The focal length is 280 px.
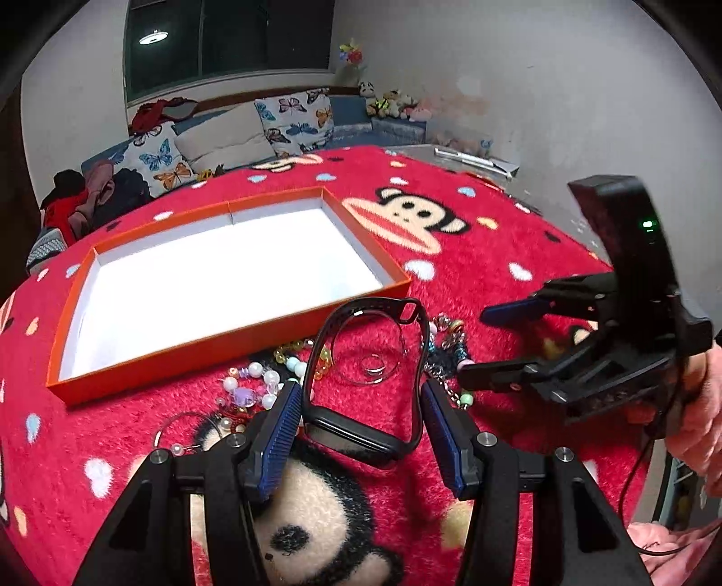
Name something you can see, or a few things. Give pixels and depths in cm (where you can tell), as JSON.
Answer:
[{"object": "thin wire hoop", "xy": [365, 365]}, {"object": "black wristband", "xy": [356, 432], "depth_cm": 10.4}, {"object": "empty orange box", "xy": [225, 356], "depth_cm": 16.7}]

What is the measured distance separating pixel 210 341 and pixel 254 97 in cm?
231.0

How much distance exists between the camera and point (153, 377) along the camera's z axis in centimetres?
14.6

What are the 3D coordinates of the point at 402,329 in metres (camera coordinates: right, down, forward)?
(0.031, 0.013, 0.212)

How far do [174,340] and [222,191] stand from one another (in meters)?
0.282

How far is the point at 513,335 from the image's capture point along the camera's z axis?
212mm

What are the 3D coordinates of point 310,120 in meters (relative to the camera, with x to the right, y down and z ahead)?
(-0.364, -1.360, 1.584)

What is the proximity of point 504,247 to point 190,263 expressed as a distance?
0.356 metres

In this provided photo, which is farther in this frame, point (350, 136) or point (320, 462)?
point (350, 136)

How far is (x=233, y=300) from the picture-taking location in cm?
21.0

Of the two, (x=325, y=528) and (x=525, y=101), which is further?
(x=525, y=101)

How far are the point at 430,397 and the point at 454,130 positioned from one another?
1997 millimetres

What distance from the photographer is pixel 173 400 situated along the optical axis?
5.74 inches

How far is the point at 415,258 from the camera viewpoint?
10.89 inches

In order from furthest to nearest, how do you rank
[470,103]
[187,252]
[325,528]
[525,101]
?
1. [470,103]
2. [525,101]
3. [187,252]
4. [325,528]

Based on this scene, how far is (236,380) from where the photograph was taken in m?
0.163

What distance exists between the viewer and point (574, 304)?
0.160m

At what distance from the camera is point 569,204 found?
1.378m
